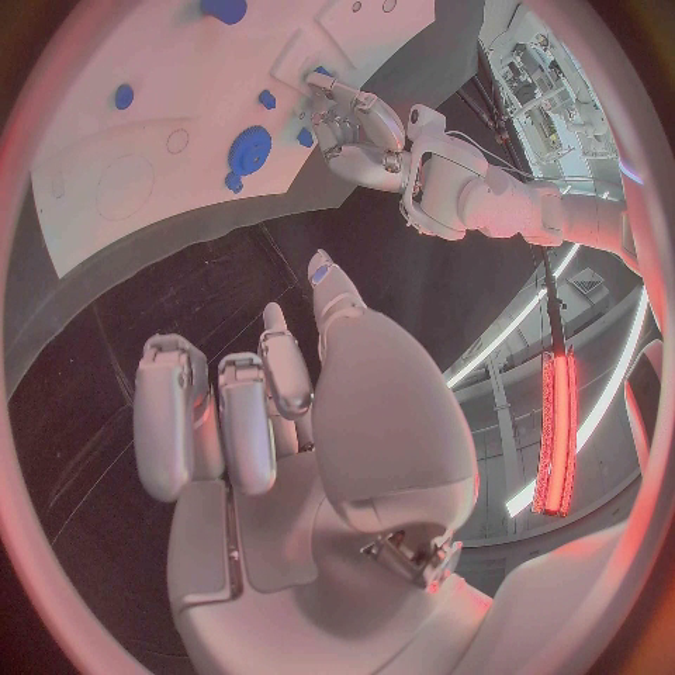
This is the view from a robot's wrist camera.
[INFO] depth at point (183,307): 60 centimeters.
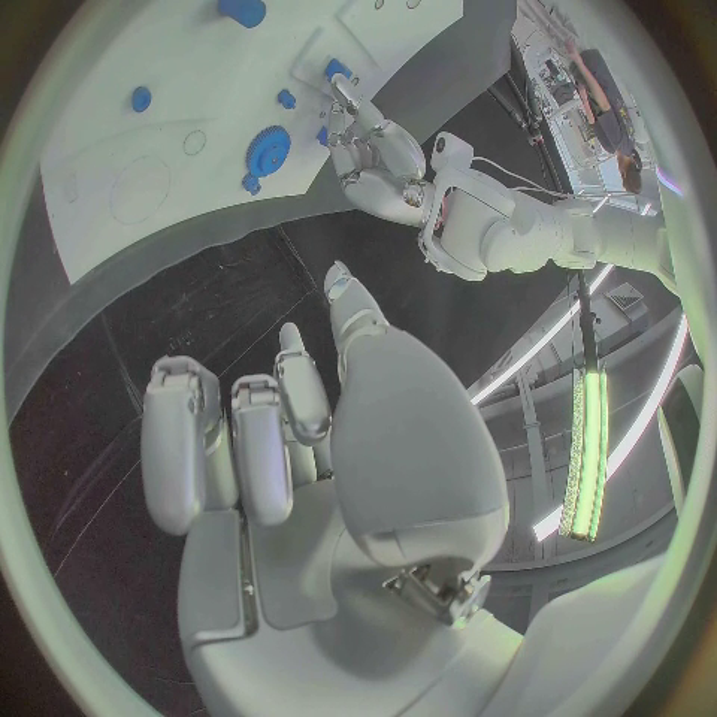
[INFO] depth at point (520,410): 222 centimeters.
